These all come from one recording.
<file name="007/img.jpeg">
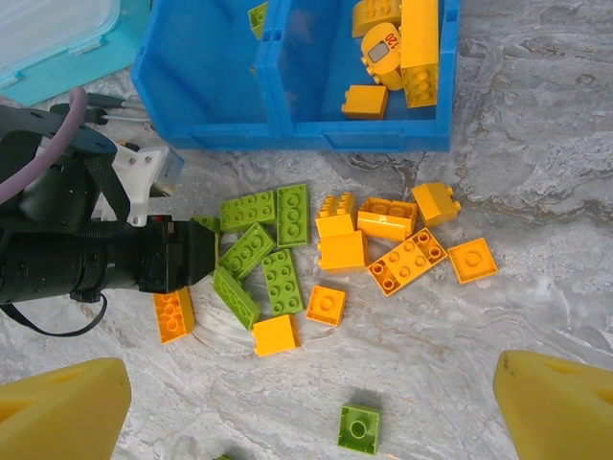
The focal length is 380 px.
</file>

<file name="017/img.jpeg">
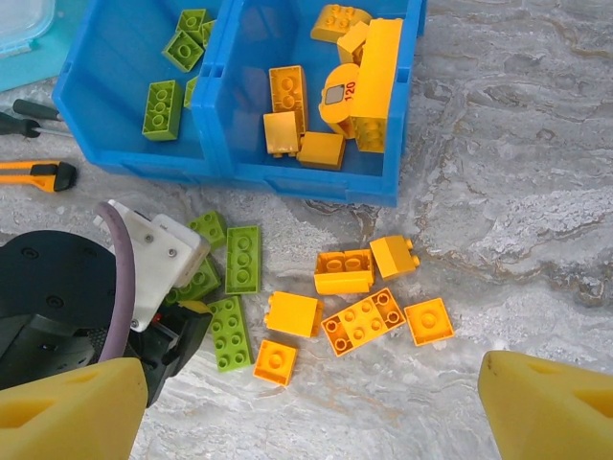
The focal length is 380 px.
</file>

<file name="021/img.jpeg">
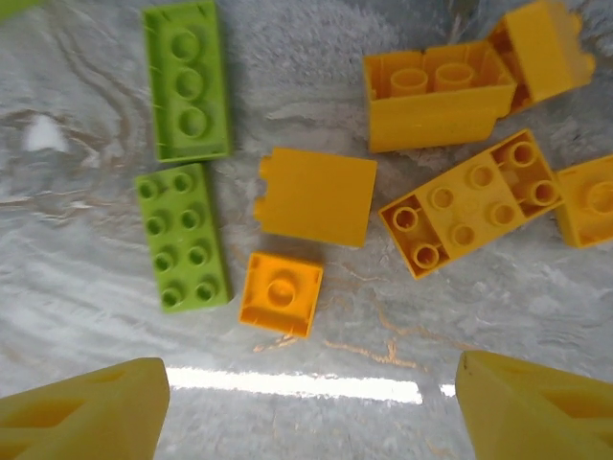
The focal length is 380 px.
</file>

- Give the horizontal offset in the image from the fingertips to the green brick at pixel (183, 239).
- 0.056 m left.
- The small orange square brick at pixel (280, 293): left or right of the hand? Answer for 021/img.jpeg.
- Left.
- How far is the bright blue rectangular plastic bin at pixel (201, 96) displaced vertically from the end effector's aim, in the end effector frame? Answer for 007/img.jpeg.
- 0.026 m up.
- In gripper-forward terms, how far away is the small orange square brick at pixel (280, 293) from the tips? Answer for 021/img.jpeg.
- Around 0.066 m.
